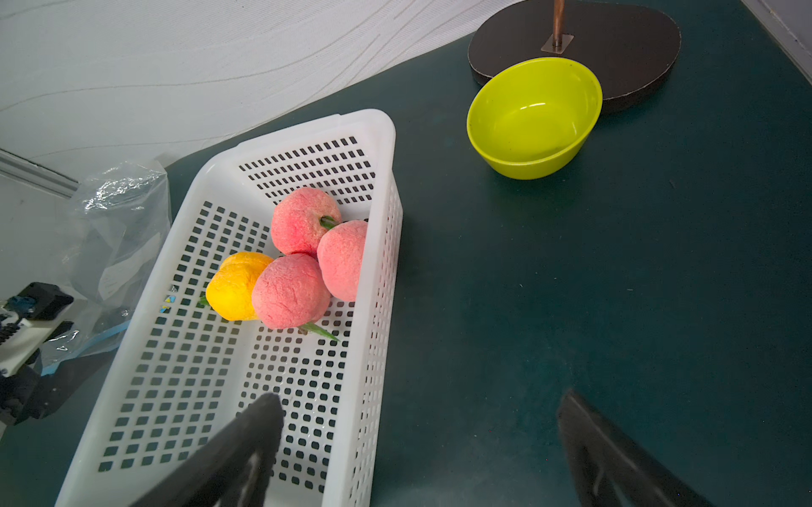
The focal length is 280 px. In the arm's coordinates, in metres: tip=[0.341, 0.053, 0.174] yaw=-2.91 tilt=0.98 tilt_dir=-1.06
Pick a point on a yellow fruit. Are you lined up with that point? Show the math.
Yellow fruit: at (229, 289)
Where the gripper would land if lowered vertically: (489, 407)
Offset right in the picture ~ -0.239 m
Offset up in the picture ~ 0.097 m
Picture right, in the arm's axes = (cos(yaw), sin(yaw)) = (cos(-2.91), sin(-2.91)) = (-0.973, -0.230)
Picture up, in the arm's axes = (-sin(yaw), cos(yaw)) = (0.230, -0.973)
Move = offset right * picture right + offset up * picture up = -0.239 * (-0.973, -0.230) + 0.097 * (0.230, -0.973) = (0.255, -0.039) m
Goal = tip + move = (0.341, 0.053) + (0.255, -0.039) = (0.596, 0.014) m
Distance to move = sqrt(0.255**2 + (-0.039)**2) = 0.258 m
Lined up (within 0.02 m)? 0.258 >= 0.02, so no
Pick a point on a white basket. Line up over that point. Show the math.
White basket: at (193, 366)
Where the gripper would land if lowered vertically: (489, 407)
Offset right in the picture ~ -0.306 m
Offset up in the picture ~ 0.032 m
Picture right, in the arm's axes = (cos(yaw), sin(yaw)) = (cos(-2.91), sin(-2.91)) = (-0.973, -0.230)
Picture up, in the arm's axes = (-sin(yaw), cos(yaw)) = (0.230, -0.973)
Move = offset right * picture right + offset up * picture up = -0.306 * (-0.973, -0.230) + 0.032 * (0.230, -0.973) = (0.305, 0.039) m
Goal = tip + move = (0.341, 0.053) + (0.305, 0.039) = (0.646, 0.092) m
Distance to move = sqrt(0.305**2 + 0.039**2) = 0.307 m
Lined up already (within 0.02 m)? 0.307 >= 0.02, so no
